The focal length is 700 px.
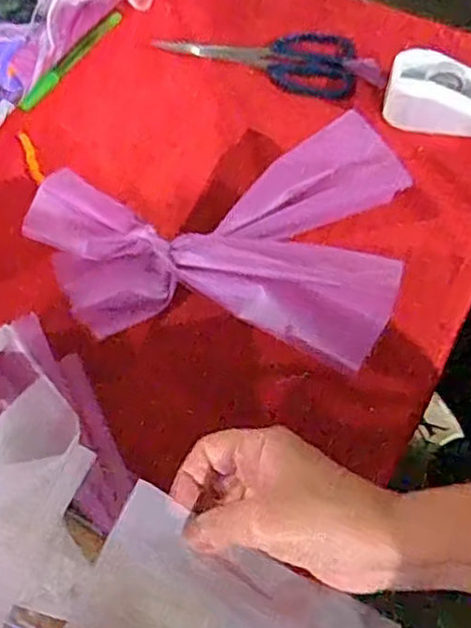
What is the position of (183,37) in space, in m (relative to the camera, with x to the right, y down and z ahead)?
(-0.051, -0.260, 0.663)

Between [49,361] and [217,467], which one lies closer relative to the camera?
[217,467]

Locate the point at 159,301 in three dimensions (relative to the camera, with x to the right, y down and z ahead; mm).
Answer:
(-58, -9, 523)

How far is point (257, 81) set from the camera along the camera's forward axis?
2.078ft

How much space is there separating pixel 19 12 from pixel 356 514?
0.501 meters

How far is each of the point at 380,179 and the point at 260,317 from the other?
0.441 feet

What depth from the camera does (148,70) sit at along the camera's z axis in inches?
24.85

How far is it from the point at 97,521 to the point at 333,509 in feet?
0.459

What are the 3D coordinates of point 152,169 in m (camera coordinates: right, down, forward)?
(-0.071, -0.121, 0.586)

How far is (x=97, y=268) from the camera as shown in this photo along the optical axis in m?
0.513

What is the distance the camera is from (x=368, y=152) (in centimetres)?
52.7

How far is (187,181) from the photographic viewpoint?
58.7 cm

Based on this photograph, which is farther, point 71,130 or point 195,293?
point 71,130

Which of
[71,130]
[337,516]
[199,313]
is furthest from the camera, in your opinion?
[71,130]

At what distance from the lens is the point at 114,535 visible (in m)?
0.385

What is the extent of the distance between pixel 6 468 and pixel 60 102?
363mm

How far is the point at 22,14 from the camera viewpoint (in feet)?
1.959

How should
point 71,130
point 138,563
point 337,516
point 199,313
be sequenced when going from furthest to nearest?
1. point 71,130
2. point 199,313
3. point 138,563
4. point 337,516

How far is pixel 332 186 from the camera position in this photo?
525 millimetres

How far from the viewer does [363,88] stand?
0.645 m

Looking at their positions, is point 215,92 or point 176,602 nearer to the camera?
point 176,602

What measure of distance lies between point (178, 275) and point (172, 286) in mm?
11

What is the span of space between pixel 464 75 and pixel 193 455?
40.2 centimetres
